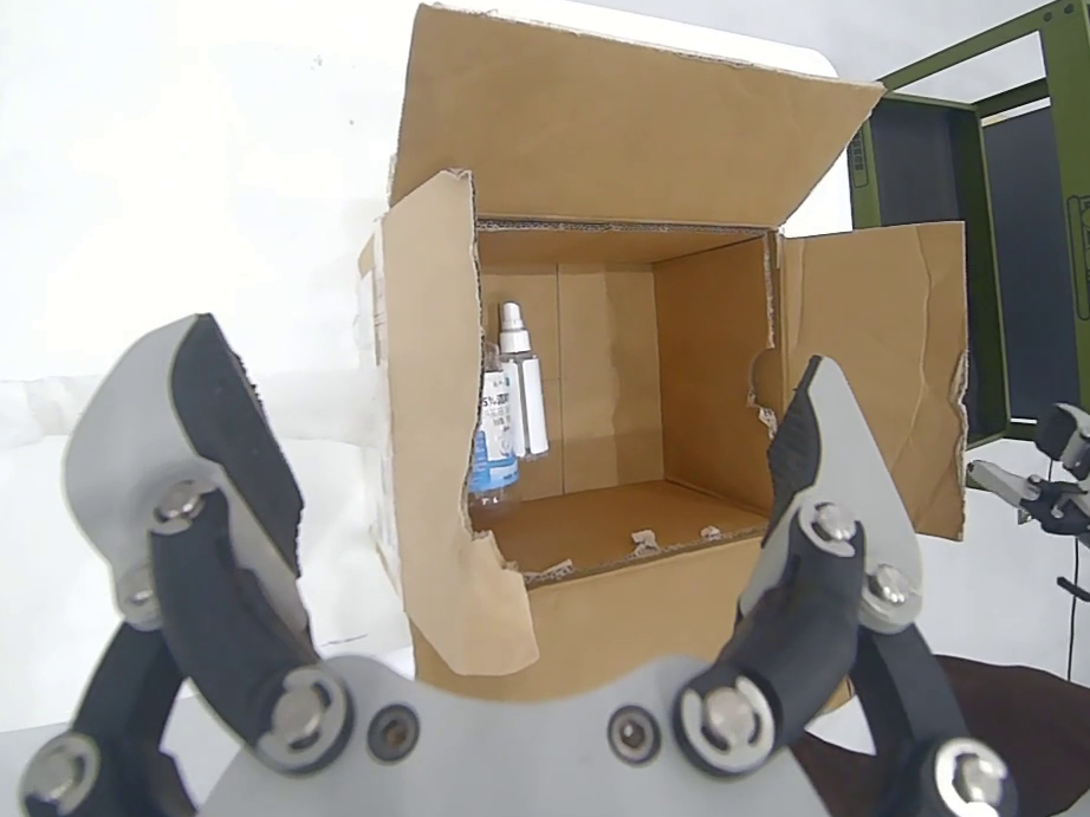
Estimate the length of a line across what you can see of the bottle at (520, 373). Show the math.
Real size ≈ 13.8 cm
Edges: (508, 301), (536, 457)
Size in the image = sqrt((536 - 508)^2 + (457 - 301)^2) = 158 px
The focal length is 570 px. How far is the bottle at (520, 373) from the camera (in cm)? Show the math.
Depth = focal length * real size / size in the image = 570 * 13.8 / 158 = 49.8 cm
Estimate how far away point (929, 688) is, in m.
0.076
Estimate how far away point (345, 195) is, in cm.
47.5
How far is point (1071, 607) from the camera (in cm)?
201.5
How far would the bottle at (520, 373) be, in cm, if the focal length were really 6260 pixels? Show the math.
Depth = focal length * real size / size in the image = 6260 * 13.8 / 158 = 546.8 cm
